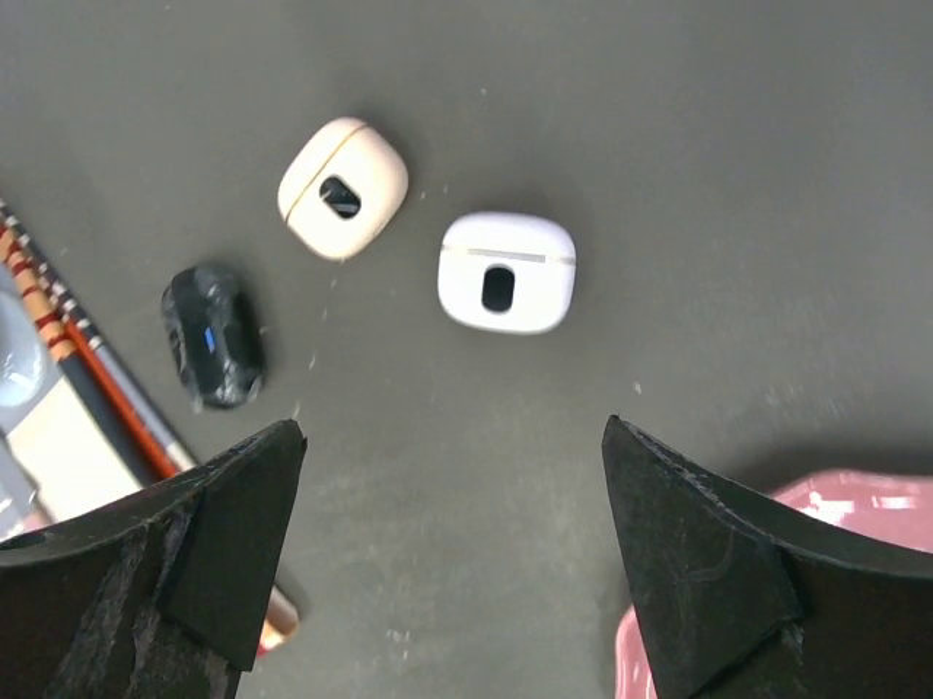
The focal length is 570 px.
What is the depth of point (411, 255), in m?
0.25
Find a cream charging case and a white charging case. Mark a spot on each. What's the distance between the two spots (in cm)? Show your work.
Cream charging case: pixel (341, 187), depth ≈ 22.6 cm
White charging case: pixel (506, 271), depth ≈ 21.7 cm
Offset across the image ≈ 7.4 cm
Depth offset = 22.6 − 21.7 = 0.9 cm
Straight-line distance = √(offset across the image² + depth offset²) = √(7.4² + 0.9²) = 7.5 cm
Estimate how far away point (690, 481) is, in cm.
10.1
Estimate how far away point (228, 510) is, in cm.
10.1
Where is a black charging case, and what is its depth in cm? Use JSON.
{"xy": [213, 335], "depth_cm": 25.2}
